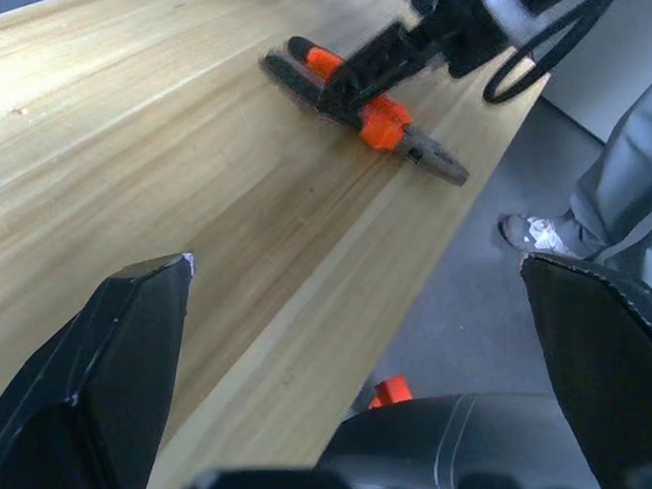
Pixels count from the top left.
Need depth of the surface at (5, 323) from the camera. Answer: About 20.9 centimeters.
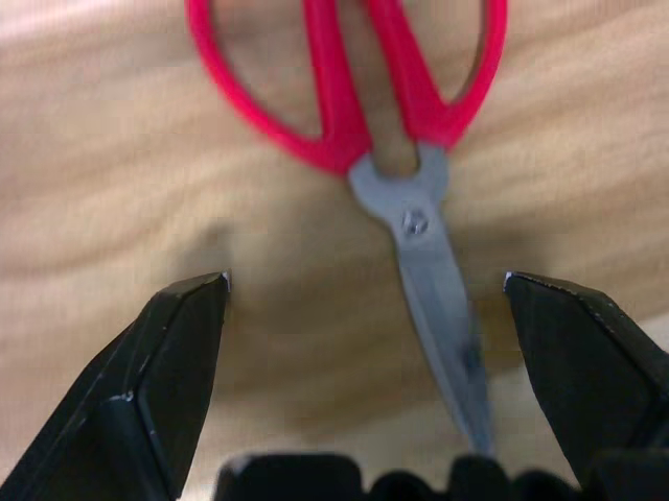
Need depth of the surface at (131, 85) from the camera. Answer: About 11.4 centimeters.
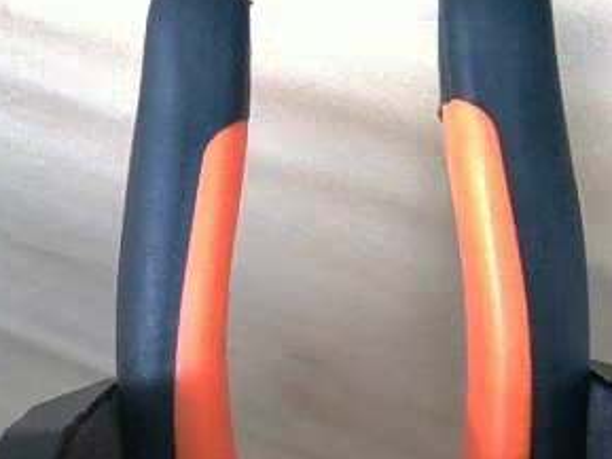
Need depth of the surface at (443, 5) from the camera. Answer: About 10.1 centimeters.
